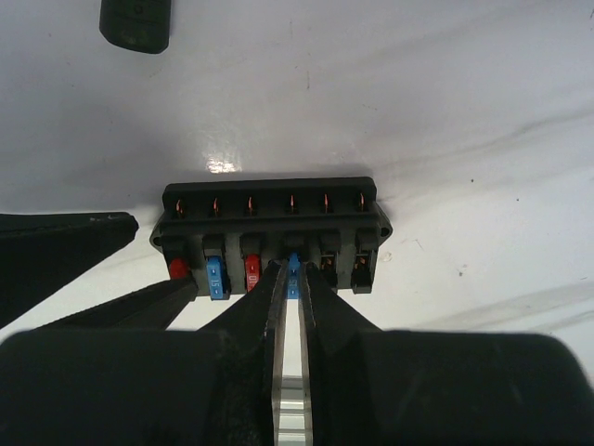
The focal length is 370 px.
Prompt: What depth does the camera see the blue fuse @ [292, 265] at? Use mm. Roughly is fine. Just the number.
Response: 148

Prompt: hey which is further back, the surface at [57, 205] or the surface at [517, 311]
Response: surface at [517, 311]

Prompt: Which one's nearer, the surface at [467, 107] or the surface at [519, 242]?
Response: surface at [467, 107]

